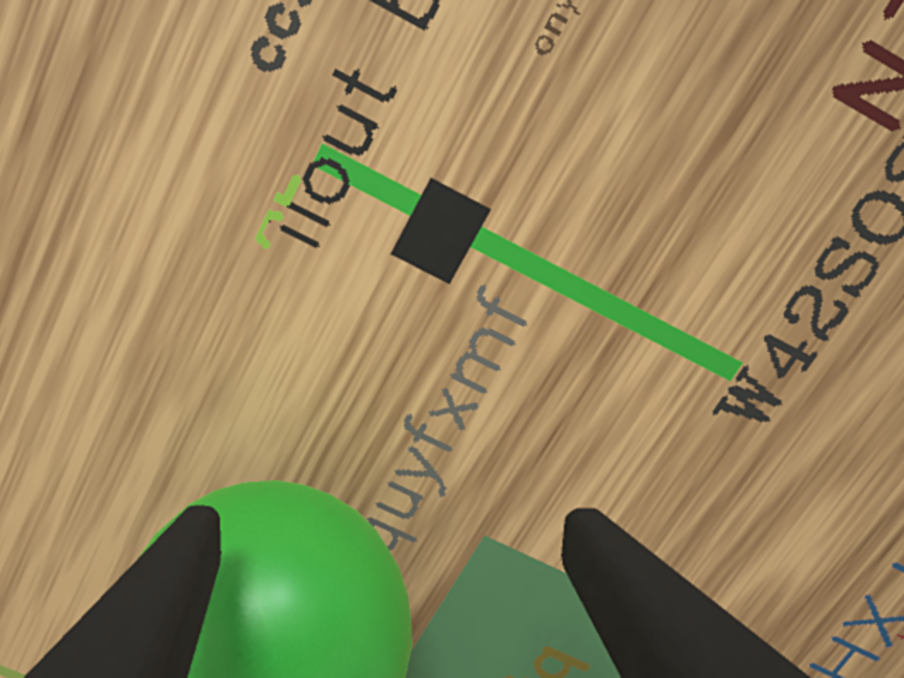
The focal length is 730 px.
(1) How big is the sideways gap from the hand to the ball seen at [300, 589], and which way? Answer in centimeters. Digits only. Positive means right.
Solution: -1.7
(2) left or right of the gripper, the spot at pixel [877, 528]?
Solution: right
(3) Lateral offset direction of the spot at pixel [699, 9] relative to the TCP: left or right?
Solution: right
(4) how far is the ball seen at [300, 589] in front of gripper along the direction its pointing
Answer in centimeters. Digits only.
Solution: 0.7
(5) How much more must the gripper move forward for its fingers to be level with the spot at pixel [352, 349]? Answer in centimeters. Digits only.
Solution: 6.0
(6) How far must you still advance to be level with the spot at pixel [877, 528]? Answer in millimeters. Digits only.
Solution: 59
